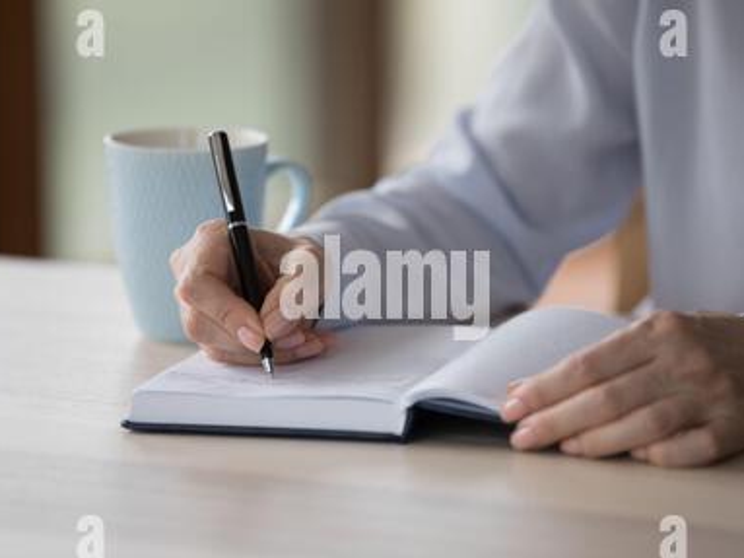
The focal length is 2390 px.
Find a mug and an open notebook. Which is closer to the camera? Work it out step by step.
Mug: at (179, 207), depth ~ 132.2 cm
Open notebook: at (366, 380), depth ~ 116.8 cm
Depths: 116.8 < 132.2
Closer to the camera: open notebook
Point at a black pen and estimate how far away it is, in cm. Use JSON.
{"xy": [239, 234], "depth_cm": 122.1}
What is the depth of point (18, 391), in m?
1.233
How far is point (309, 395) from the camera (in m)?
1.144
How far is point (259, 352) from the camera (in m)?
1.196
